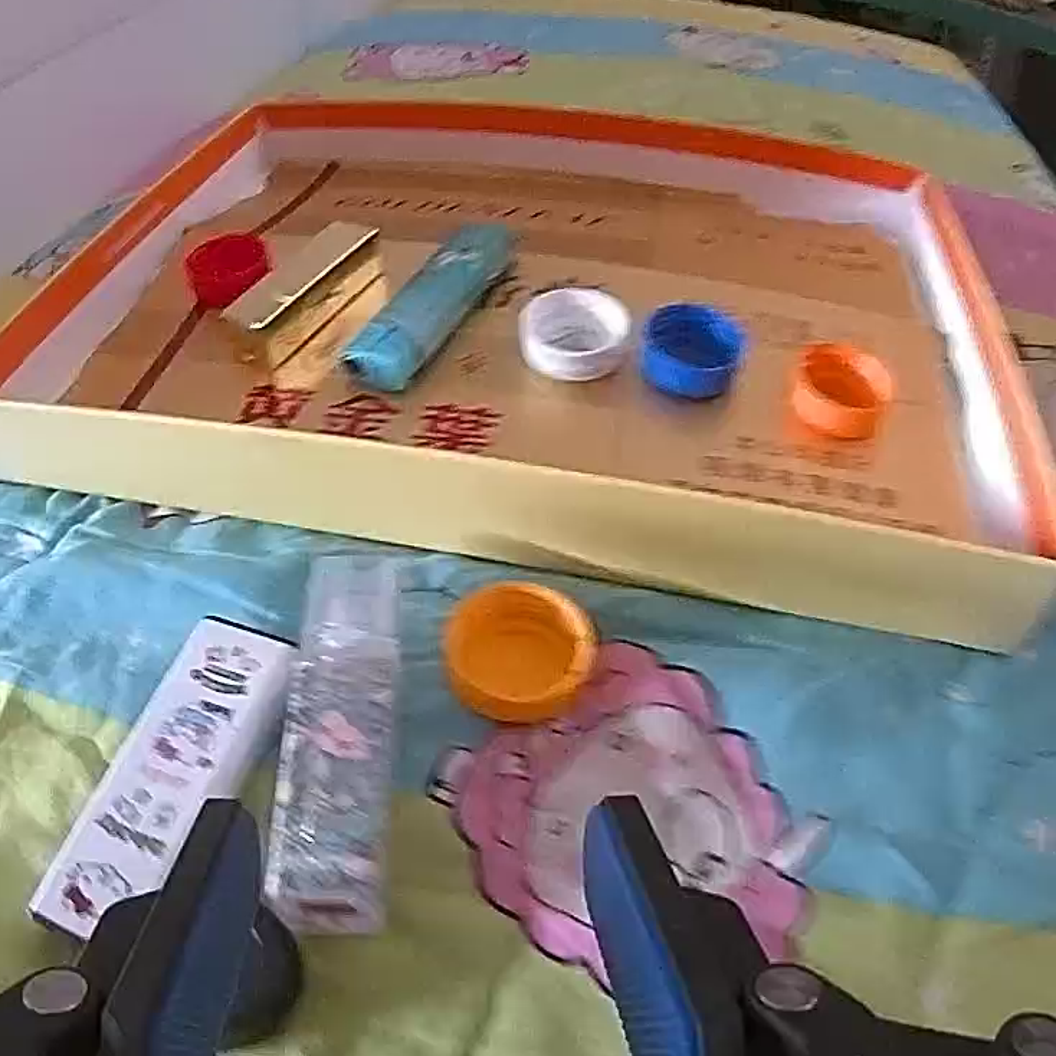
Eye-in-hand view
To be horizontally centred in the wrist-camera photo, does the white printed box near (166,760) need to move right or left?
right
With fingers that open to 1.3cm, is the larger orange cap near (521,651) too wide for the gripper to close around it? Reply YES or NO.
YES
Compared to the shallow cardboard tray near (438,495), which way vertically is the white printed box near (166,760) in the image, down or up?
down
